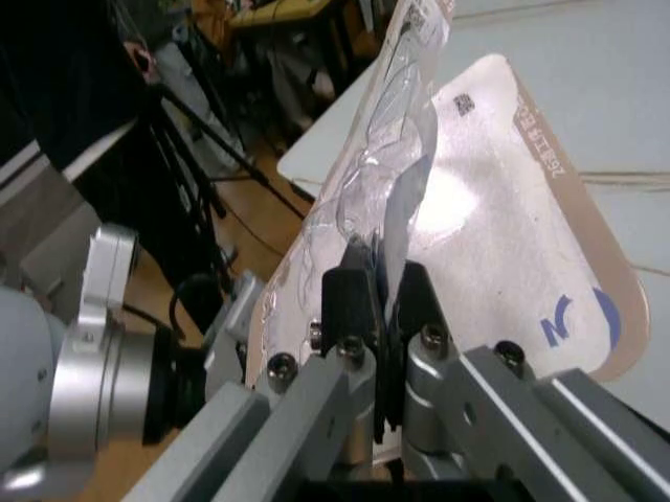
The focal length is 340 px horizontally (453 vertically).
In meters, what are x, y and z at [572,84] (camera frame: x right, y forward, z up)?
(0.324, 0.446, 0.165)

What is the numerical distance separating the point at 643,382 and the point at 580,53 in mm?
385

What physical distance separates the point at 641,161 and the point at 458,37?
1.330ft

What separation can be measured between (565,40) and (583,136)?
0.190 m

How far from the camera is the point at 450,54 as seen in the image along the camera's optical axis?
61.7 cm

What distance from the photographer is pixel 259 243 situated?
2.052 meters

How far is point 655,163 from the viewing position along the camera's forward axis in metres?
0.330

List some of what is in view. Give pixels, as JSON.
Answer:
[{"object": "white backing", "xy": [492, 200]}]

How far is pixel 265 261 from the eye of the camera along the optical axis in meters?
1.928

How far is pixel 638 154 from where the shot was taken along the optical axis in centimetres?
34.4

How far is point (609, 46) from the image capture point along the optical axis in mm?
453

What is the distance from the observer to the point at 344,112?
689 millimetres

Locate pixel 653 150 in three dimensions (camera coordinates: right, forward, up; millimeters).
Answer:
(330, 338, 75)

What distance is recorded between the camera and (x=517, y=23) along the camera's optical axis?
0.595 m
